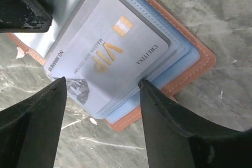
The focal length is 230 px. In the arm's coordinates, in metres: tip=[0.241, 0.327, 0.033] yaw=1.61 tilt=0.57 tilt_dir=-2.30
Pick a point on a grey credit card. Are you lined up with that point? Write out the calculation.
Grey credit card: pixel (110, 50)
Going straight down, the gripper lands at: (107, 77)
Offset right in the image ~ 0.003 m
Offset up in the image ~ 0.022 m
Image right, in the arm's axes = (cos(yaw), sin(yaw)) = (cos(1.61), sin(1.61)) = (-0.039, 0.999)
Image up, in the arm's axes = (-sin(yaw), cos(yaw)) = (-0.999, -0.039)
Move = offset right * image right + offset up * image up = 0.003 * (-0.039, 0.999) + 0.022 * (-0.999, -0.039) = (-0.022, 0.002) m
New position = tip + move = (0.241, 0.327) + (-0.022, 0.002) = (0.219, 0.329) m
Distance to move = sqrt((-0.022)**2 + 0.002**2) = 0.022 m
Lined up (within 0.02 m)? 0.022 >= 0.02, so no
